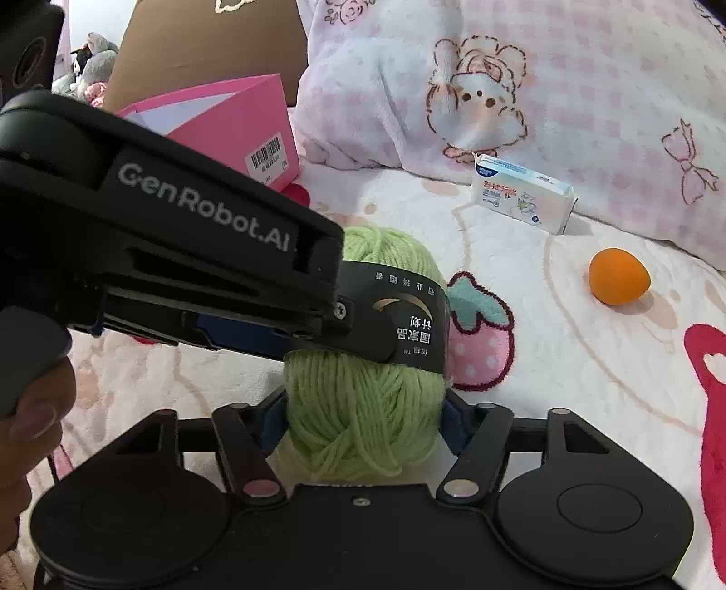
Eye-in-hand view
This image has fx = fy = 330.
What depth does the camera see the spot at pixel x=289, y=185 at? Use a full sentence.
The scene depth at the spot at pixel x=289, y=185 is 309 millimeters.

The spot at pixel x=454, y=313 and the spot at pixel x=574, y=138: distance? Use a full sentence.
The direct distance between the spot at pixel x=454, y=313 and the spot at pixel x=574, y=138 works out to 194 millimeters.

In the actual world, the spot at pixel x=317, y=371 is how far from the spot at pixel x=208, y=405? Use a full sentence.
distance from the spot at pixel x=317, y=371 to the spot at pixel x=208, y=405 is roughly 95 millimeters

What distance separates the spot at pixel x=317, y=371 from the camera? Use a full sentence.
From where the picture was taken, the spot at pixel x=317, y=371 is about 127 millimeters away.

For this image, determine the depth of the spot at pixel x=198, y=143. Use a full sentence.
The range from the camera to the spot at pixel x=198, y=143 is 194 millimeters.

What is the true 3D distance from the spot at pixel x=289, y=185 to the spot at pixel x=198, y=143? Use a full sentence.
The spot at pixel x=289, y=185 and the spot at pixel x=198, y=143 sit about 123 millimeters from each other.

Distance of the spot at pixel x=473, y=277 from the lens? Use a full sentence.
The spot at pixel x=473, y=277 lies at roughly 219 millimeters from the camera.

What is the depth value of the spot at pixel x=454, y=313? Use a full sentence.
The spot at pixel x=454, y=313 is at a depth of 204 millimeters.

